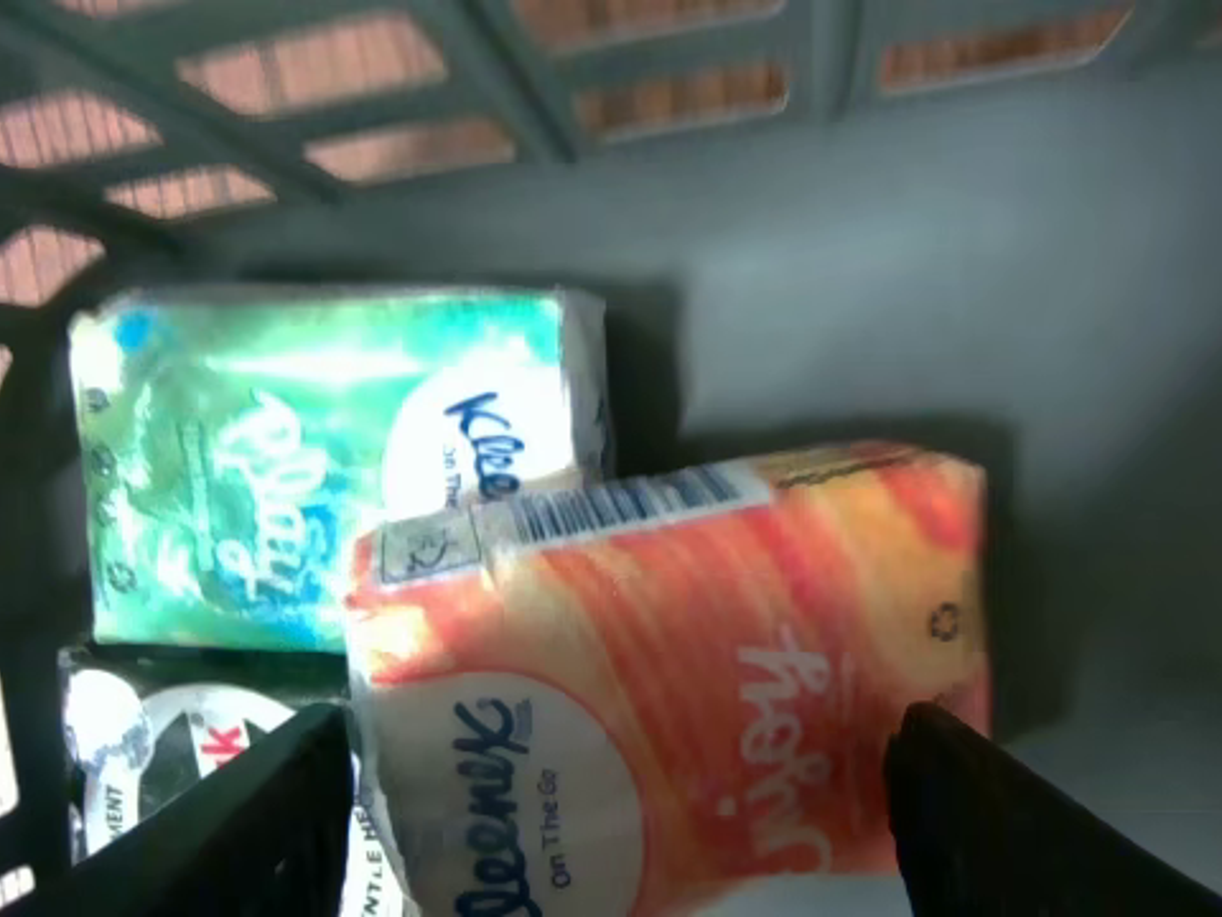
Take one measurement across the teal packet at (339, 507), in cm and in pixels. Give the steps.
Actual size ≈ 5.1 cm
Endpoints: (339, 289), (339, 650)
Apparent size = 650 - 289 = 361 px
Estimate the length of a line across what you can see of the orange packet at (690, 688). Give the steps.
Actual size ≈ 6.8 cm
Endpoints: (363, 742), (983, 640)
Apparent size = sqrt((983 - 363)^2 + (742 - 640)^2) = 628 px
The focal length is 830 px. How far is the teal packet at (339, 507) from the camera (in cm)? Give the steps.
Depth = focal length * actual size / apparent size = 830 * 5.1 / 361 = 11.7 cm
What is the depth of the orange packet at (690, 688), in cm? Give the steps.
Depth = focal length * actual size / apparent size = 830 * 6.8 / 628 = 9.0 cm
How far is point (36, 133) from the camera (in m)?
0.10
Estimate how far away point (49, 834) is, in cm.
14.4
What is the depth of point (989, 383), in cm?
12.0
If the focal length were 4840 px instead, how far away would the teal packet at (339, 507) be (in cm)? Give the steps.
Depth = focal length * actual size / apparent size = 4840 * 5.1 / 361 = 68.4 cm
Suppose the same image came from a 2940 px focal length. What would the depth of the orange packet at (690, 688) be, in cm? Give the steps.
Depth = focal length * actual size / apparent size = 2940 * 6.8 / 628 = 31.8 cm
